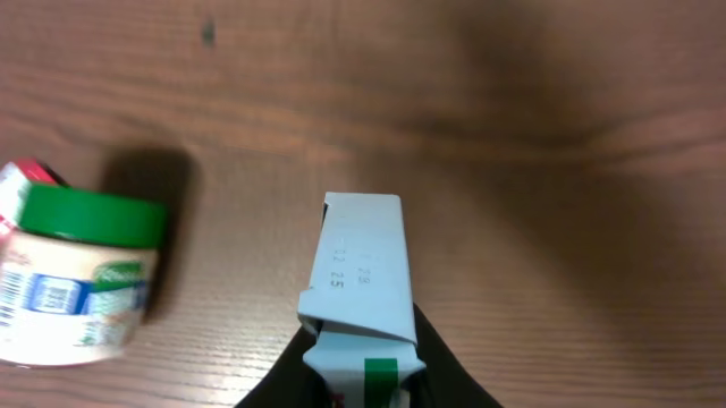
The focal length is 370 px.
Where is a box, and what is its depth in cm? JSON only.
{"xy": [356, 302], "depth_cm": 7.8}
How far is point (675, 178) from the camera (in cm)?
23.5
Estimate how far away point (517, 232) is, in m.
0.233
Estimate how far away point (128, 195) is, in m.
0.235
